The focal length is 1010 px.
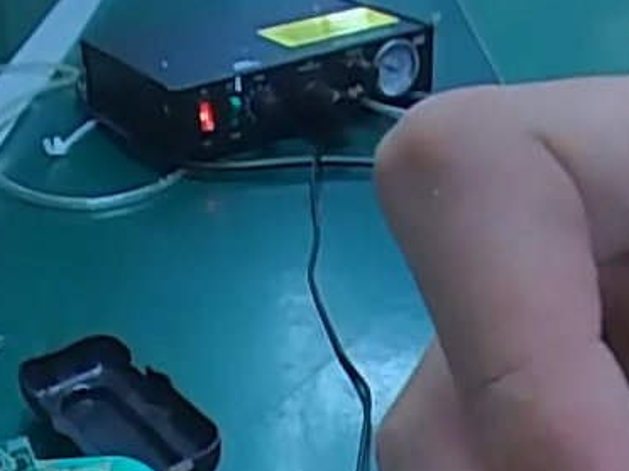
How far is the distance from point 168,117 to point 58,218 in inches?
4.49

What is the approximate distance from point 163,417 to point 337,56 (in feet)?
1.272

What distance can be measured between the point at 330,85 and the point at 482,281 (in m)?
0.670

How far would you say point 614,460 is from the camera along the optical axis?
0.298ft

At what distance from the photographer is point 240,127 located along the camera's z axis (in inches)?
29.15

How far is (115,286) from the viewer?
668mm

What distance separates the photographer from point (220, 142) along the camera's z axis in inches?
28.98

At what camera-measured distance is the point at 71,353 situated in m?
0.480

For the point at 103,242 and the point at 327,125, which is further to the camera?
the point at 327,125

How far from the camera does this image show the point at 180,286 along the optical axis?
26.49 inches

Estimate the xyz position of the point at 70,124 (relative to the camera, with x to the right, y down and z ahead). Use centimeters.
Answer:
(-20.9, -9.5, 85.5)

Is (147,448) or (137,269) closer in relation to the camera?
(147,448)

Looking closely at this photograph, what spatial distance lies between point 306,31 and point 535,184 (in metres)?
0.706

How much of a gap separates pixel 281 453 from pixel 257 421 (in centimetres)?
2.7

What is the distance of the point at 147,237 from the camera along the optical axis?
68.3 centimetres

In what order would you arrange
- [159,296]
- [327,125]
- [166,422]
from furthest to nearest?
[327,125] > [159,296] > [166,422]

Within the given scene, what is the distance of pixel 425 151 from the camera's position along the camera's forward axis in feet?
0.334

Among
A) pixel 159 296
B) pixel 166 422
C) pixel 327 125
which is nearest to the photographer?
pixel 166 422

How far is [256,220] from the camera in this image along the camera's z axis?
70.4 centimetres

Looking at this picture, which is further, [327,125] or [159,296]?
[327,125]

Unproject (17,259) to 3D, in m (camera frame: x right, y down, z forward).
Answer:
(-0.196, 0.016, 0.658)

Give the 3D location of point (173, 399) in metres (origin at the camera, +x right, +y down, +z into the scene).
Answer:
(-0.063, 0.073, 0.450)

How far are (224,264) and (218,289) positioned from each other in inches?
0.72
